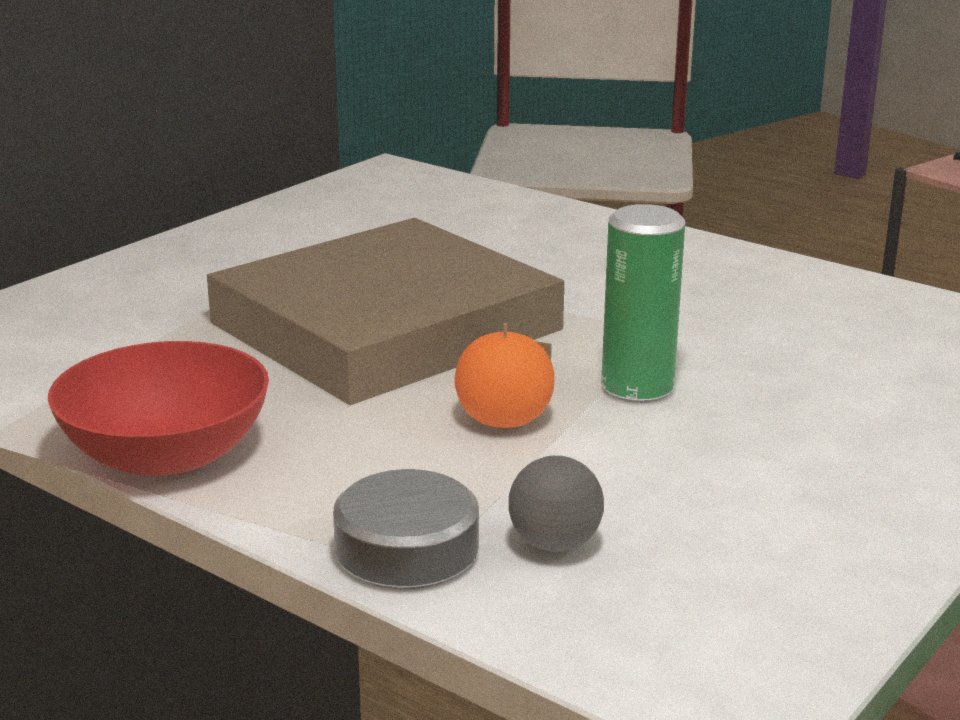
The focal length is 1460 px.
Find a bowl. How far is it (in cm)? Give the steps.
Location: (159, 404)
Endpoints: (50, 408), (261, 408)
Size in the image = 261 - 50 = 211 px
Actual size ~ 13.6 cm
Distance = focal length * actual size / size in the image = 1460 * 13.6 / 211 = 94.1 cm
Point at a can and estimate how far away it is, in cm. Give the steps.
Location: (642, 302)
Endpoints: (637, 402), (647, 204)
Size in the image = sqrt((647 - 637)**2 + (402 - 204)**2) = 198 px
Actual size ~ 14.0 cm
Distance = focal length * actual size / size in the image = 1460 * 14.0 / 198 = 103.2 cm
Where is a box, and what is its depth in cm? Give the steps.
Location: (381, 306)
Endpoints: (251, 346), (537, 269)
Size in the image = sqrt((537 - 251)**2 + (346 - 269)**2) = 296 px
Actual size ~ 23.3 cm
Distance = focal length * actual size / size in the image = 1460 * 23.3 / 296 = 114.9 cm
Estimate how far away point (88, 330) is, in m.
1.16
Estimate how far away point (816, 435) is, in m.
1.00
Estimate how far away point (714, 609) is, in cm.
81.4
